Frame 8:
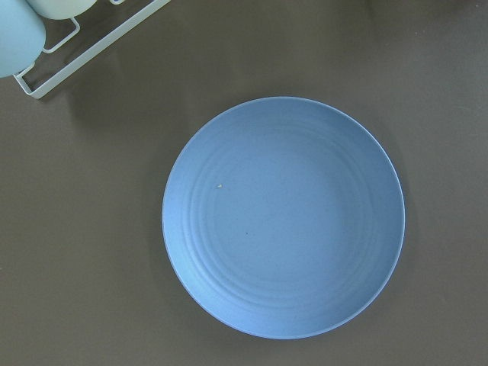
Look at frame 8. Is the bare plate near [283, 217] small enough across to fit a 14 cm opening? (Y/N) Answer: N
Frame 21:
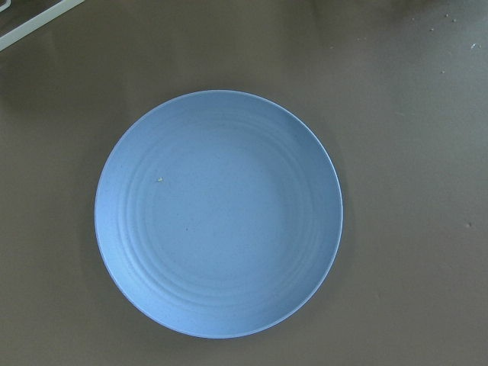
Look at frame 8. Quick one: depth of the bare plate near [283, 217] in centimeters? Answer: 35.5 cm
